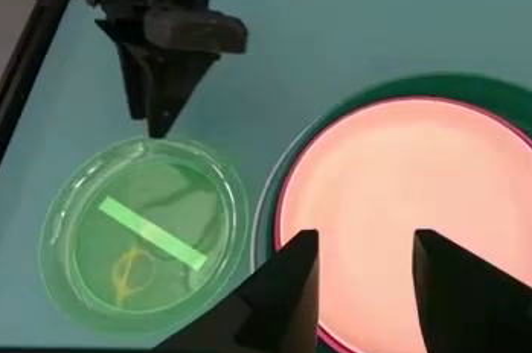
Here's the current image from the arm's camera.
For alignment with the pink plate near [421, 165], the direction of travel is right.
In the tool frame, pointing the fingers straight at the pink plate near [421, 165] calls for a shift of 6 cm to the right and 7 cm down.
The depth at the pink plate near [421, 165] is 36 cm.
